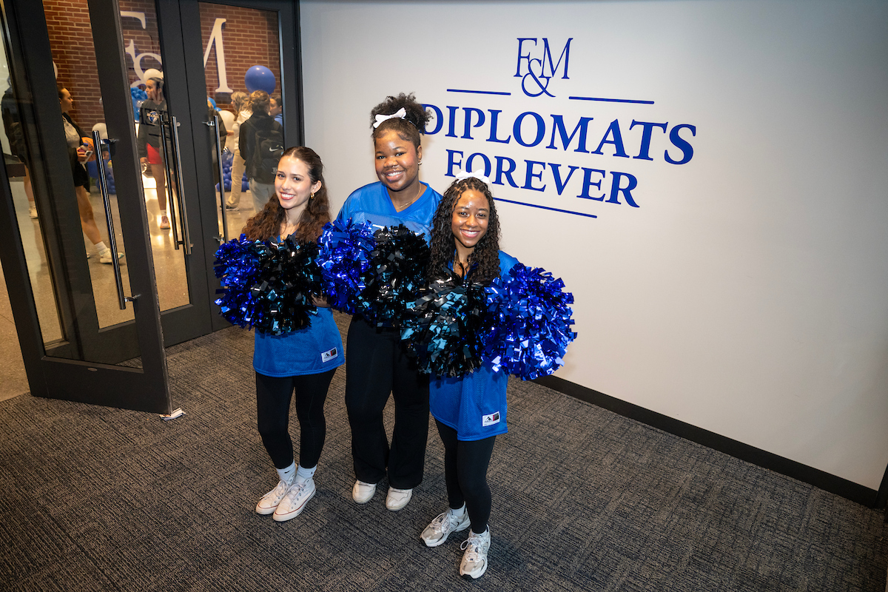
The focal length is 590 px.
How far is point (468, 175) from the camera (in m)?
2.01
